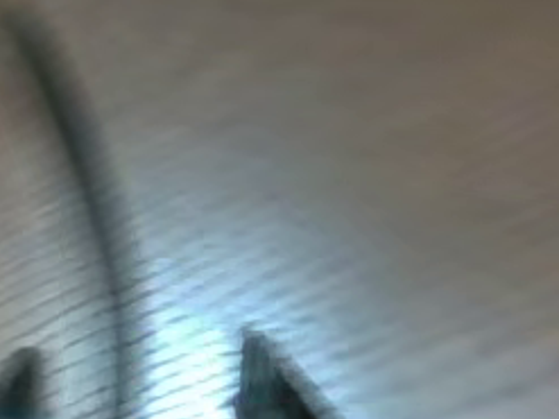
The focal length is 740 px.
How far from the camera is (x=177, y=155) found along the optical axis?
213 mm

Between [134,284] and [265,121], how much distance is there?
63 millimetres

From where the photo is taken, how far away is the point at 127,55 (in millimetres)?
205

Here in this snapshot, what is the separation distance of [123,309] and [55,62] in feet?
0.255

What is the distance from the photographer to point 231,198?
21.7 cm

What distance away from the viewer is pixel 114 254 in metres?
0.219

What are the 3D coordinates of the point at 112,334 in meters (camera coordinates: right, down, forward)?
(-0.052, 0.039, 0.225)

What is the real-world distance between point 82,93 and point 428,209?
0.104 meters

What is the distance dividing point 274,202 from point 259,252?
1.6cm

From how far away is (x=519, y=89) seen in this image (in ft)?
0.701

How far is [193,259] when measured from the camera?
0.725 ft

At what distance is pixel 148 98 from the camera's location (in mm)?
209

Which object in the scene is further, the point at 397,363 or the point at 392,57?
the point at 397,363

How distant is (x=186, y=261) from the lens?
0.221 metres

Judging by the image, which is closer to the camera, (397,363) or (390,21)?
(390,21)

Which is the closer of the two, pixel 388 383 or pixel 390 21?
pixel 390 21

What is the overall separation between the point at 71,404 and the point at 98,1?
126 millimetres

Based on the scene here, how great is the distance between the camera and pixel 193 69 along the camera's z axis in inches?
8.16

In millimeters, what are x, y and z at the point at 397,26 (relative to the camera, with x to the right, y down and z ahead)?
(31, -50, 208)

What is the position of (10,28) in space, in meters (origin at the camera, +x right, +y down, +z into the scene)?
(-0.078, -0.053, 0.201)

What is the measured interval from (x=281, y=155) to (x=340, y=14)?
0.042 metres
